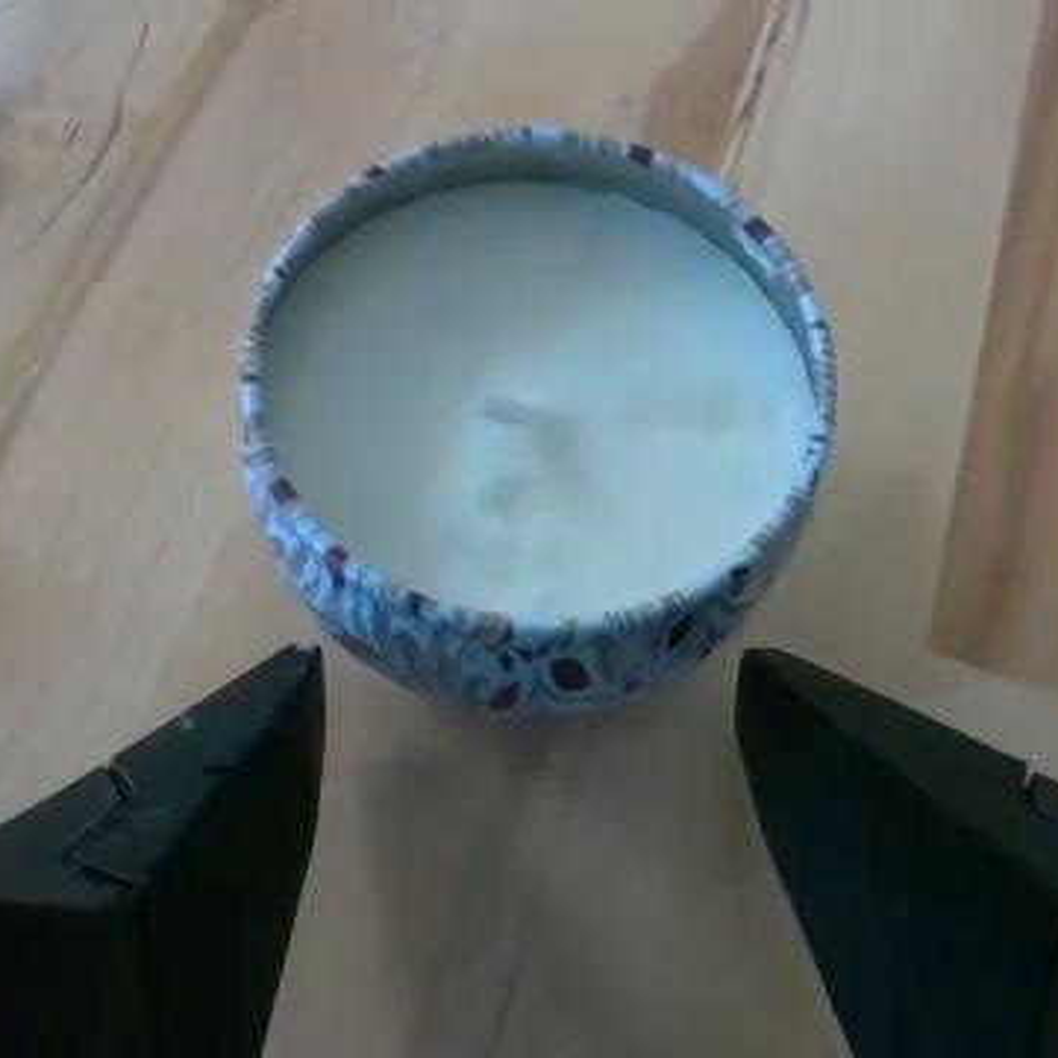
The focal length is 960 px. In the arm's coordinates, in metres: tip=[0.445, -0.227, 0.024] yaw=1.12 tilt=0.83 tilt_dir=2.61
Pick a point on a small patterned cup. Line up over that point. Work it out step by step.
Small patterned cup: at (501, 662)
Spot straight below the gripper: (531, 704)
Gap right in the image ≈ -0.007 m
Gap up in the image ≈ -0.006 m (measured parallel to the ground, though from here the point appears above the landing spot)
Image right, in the arm's axes = (cos(yaw), sin(yaw)) = (cos(1.12), sin(1.12)) = (0.436, 0.900)
Image up, in the arm's axes = (-sin(yaw), cos(yaw)) = (-0.900, 0.436)
Move = gap right * image right + gap up * image up = -0.007 * (0.436, 0.900) + (-0.006) * (-0.900, 0.436) = (0.002, -0.009) m
New position = tip + move = (0.445, -0.227) + (0.002, -0.009) = (0.447, -0.236) m
Length of the move = sqrt(0.002^2 + (-0.009)^2) = 0.009 m
Lined up to begin with (within 0.02 m)? 0.009 < 0.02, so yes
